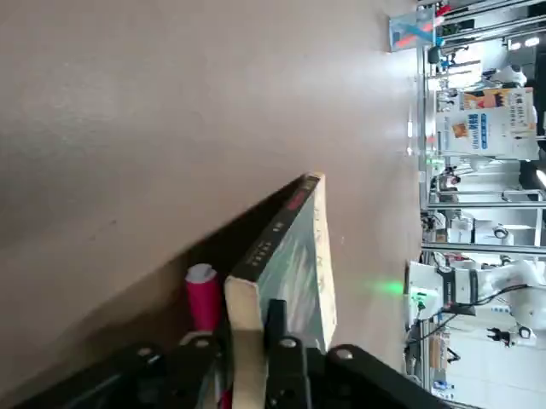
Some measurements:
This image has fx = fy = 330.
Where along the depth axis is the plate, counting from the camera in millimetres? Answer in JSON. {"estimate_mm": null}
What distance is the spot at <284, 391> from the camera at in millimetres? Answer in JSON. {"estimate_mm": 78}
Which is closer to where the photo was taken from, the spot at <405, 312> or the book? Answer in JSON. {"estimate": "book"}
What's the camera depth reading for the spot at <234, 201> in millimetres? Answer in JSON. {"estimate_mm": 207}
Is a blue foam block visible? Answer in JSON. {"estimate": false}
